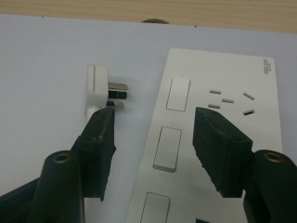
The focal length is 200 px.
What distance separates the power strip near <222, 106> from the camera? 14.7 cm.
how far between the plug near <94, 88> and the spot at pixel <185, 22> 17.5 cm.
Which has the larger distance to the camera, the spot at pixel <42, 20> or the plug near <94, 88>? The spot at pixel <42, 20>.
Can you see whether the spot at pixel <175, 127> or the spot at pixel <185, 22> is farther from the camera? The spot at pixel <185, 22>.
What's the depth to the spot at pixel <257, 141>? 13.3 cm.
